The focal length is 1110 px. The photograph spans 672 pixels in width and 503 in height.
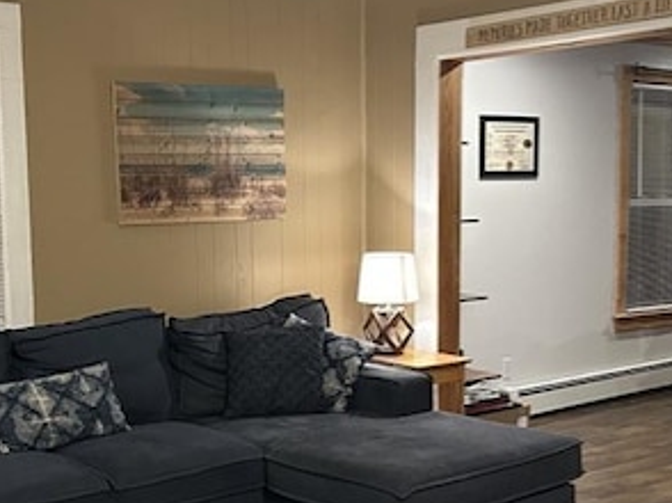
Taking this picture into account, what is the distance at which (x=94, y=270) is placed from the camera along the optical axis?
4685 mm

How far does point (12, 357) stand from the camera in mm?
4124

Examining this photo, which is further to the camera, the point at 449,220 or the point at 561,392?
the point at 561,392

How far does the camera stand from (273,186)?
528 centimetres

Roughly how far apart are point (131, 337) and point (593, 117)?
12.4 feet

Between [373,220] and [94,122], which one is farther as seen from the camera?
[373,220]

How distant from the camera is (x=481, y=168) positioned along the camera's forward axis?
6.45 metres

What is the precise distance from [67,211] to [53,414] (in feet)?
3.24

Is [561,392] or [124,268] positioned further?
[561,392]

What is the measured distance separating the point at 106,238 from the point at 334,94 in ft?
4.89

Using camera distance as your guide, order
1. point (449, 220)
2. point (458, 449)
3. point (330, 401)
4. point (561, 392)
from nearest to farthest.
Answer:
point (458, 449)
point (330, 401)
point (449, 220)
point (561, 392)

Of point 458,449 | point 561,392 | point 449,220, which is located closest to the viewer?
point 458,449

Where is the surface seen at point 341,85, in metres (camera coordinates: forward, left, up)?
(5.61, -0.02, 0.82)

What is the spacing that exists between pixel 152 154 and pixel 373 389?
1401 mm

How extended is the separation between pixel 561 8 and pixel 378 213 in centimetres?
142

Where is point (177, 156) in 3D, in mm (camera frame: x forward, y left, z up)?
(4915, 708, 421)

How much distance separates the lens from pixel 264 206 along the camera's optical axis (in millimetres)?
5246

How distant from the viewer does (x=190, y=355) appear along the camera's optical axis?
4.59 m

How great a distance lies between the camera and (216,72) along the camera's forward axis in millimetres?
5101

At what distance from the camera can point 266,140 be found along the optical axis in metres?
5.24

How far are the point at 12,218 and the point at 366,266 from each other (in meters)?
1.68

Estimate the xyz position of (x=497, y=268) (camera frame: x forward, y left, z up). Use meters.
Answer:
(6.57, -0.93, -0.10)

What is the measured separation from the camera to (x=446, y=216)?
5.51m
